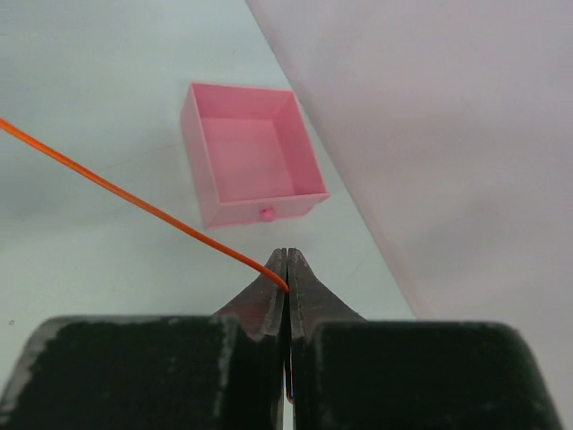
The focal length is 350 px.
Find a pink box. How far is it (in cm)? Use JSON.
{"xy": [255, 169], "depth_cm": 50.1}
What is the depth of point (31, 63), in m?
0.42
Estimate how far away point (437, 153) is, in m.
0.44
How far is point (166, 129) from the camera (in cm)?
46.4
